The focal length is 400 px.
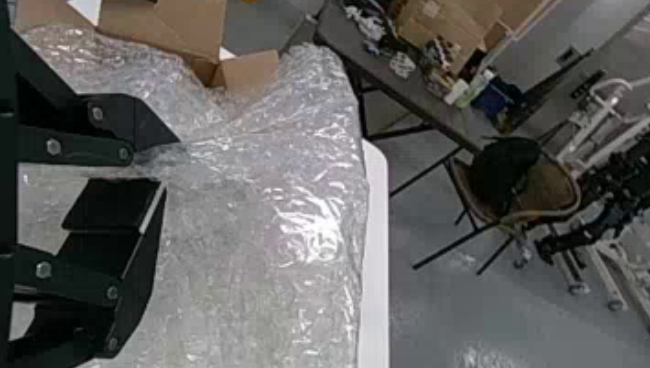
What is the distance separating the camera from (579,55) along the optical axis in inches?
169.34

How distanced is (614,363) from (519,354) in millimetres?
1053

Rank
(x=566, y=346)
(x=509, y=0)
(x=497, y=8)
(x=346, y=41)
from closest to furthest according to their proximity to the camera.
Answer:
(x=346, y=41) < (x=497, y=8) < (x=566, y=346) < (x=509, y=0)

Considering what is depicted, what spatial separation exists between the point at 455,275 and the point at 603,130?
2151 millimetres

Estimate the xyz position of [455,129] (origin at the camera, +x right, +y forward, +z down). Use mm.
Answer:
(490, 1465, -207)

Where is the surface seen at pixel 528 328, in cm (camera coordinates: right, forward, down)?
(122.8, 232.8, 87.6)

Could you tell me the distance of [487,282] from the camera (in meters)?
2.408

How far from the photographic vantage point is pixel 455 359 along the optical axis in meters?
1.869

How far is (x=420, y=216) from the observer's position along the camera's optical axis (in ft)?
8.089

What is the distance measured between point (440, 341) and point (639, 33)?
376.5cm

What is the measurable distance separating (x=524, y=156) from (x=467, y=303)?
0.877 metres

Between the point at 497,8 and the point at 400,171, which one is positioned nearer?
the point at 497,8

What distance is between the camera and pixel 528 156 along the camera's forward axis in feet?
6.059

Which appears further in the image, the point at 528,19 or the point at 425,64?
the point at 528,19

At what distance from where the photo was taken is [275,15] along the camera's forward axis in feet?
10.493

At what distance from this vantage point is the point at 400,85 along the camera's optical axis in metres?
1.420

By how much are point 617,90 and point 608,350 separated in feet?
6.313

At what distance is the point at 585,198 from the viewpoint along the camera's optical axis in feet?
8.639

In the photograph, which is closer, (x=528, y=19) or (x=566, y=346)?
(x=566, y=346)

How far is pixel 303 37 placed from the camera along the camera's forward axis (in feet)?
6.198

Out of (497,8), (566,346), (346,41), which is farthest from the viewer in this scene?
(566,346)

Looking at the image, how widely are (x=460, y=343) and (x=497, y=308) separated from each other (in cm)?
48.2

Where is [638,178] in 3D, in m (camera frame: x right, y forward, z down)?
(2.081, 2.492, -0.036)
